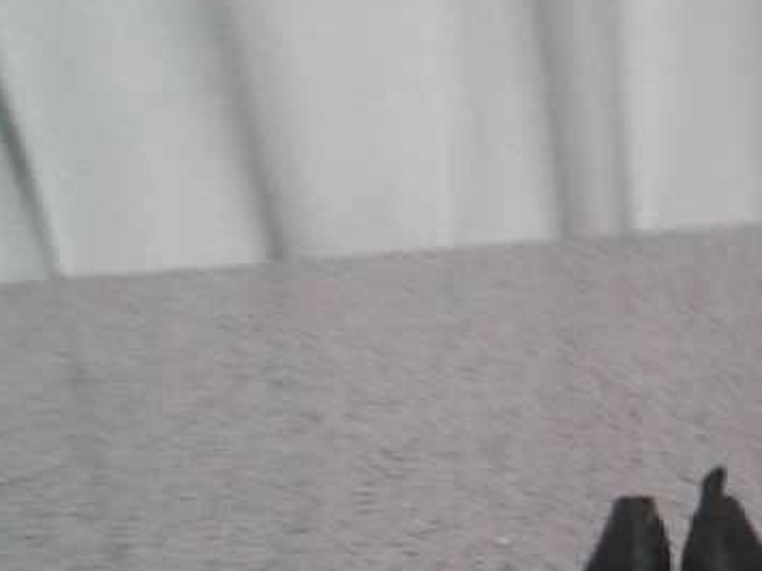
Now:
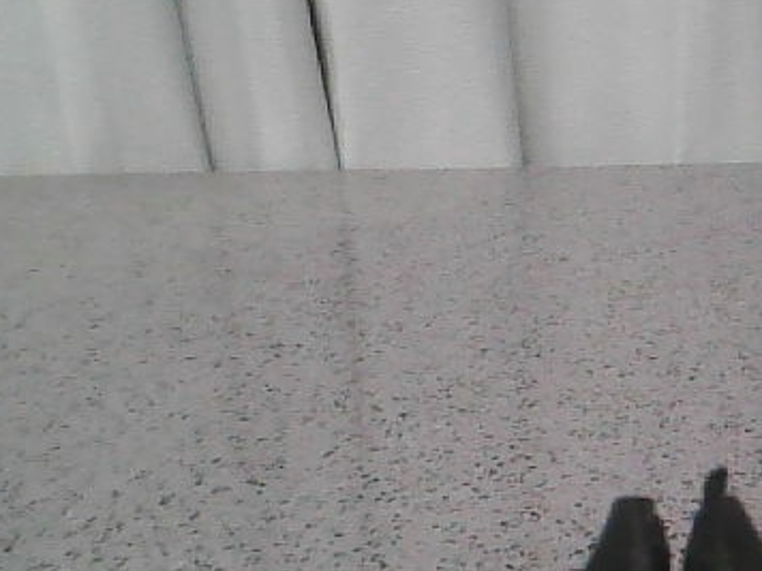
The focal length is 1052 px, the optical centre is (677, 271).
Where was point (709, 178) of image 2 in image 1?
[480, 263]
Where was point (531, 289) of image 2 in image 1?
[278, 461]
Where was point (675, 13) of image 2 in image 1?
[430, 92]
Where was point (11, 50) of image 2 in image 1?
out of view
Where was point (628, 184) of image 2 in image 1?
[391, 277]
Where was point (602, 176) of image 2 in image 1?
[363, 265]
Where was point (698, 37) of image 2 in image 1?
[458, 115]
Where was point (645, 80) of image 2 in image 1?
[404, 155]
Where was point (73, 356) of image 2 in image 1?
out of view
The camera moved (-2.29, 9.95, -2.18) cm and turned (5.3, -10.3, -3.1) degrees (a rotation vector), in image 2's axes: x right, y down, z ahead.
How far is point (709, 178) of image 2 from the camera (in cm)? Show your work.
Same point in image 1: (480, 263)
Lens distortion: small
With the camera's turn undone = (480, 263) rotated by (-5.3, 10.3, 3.1) degrees = (669, 355)
Parallax in y = 355 - 178 = 177 px
Pixels from centre = 355 - 271 = 84 px
Depth = (focal length * move down - pixels from centre * move ahead) / parallax = (1052 * 9.95 - 84 * (-2.18)) / 177 = (10467.4 - (-183.12)) / 177 = 10650.52 / 177 = 60.2 cm
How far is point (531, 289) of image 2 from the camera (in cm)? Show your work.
Same point in image 1: (278, 461)
Lens distortion: small
With the camera's turn undone = (278, 461) rotated by (-5.3, 10.3, 3.1) degrees = (465, 535)
Parallax in y = 535 - 289 = 246 px
Pixels from centre = 535 - 271 = 264 px
Depth = (focal length * move down - pixels from centre * move ahead) / parallax = (1052 * 9.95 - 264 * (-2.18)) / 246 = (10467.4 - (-575.52)) / 246 = 11042.92 / 246 = 44.9 cm
